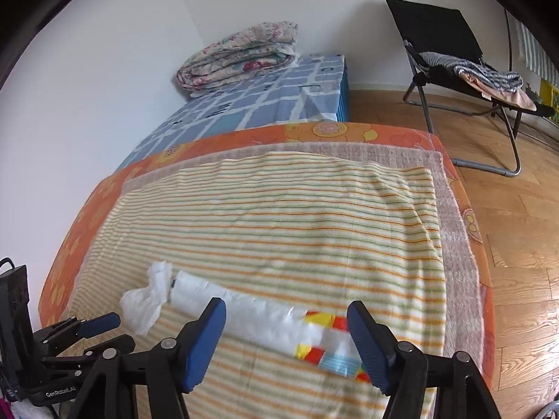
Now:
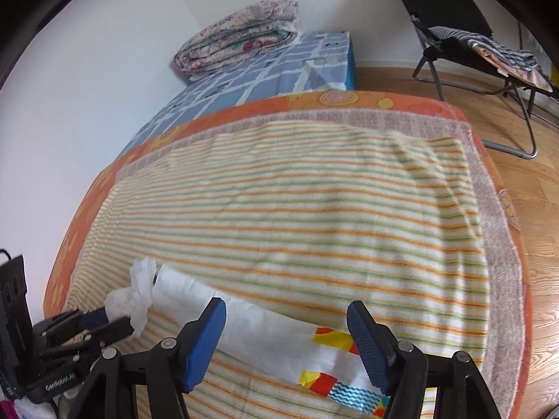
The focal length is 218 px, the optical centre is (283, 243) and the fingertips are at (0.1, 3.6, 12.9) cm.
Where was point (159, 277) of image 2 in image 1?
[177, 278]
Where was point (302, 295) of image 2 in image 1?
[295, 291]
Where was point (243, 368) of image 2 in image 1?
[249, 349]
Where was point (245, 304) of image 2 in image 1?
[251, 298]
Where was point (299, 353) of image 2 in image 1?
[295, 332]
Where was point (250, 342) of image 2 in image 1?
[256, 327]
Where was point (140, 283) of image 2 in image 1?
[158, 282]
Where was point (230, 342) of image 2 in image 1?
[239, 327]
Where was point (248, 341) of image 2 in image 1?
[254, 326]
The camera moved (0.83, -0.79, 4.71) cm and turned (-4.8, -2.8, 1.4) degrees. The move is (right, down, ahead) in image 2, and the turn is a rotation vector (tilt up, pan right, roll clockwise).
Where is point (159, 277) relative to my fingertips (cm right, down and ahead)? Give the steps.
In image 1: (177, 278)
Lens distortion: too large to triangulate
Depth: about 16.0 cm
Right of the camera: about -10.4 cm
Down from the camera: about 2.9 cm
From the fingertips = (right, down, depth) - fingertips = (-10.4, 2.9, 16.0) - (0.1, 3.6, 12.9) = (-10.5, -0.7, 3.1) cm
Between the fingers? no
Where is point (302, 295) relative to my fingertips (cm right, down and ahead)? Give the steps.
In image 1: (295, 291)
Lens distortion: small
Corrected for the turn = (295, 291) rotated by (4.8, 2.8, -1.4) degrees = (306, 272)
Disparity in y = 272 - 295 = -23 px
Pixels from centre = 272 - 243 = 29 px
Depth = (focal length * move down - pixels from centre * move ahead) / disparity = (218 * (-0.79) - 29 * 4.71) / (-23) = (-172.22 - 136.59) / (-23) = -308.81 / (-23) = 13.4 cm
Right of the camera = (x - centre x) * depth / focal length = (302 - 283) * 13.4 / 218 = 1.2 cm
Down from the camera = (y - centre y) * depth / focal length = (295 - 243) * 13.4 / 218 = 3.2 cm
From the fingertips = (right, down, depth) - fingertips = (1.2, 3.2, 13.4) - (0.1, 3.6, 12.9) = (1.1, -0.4, 0.5) cm
Between the fingers? maybe
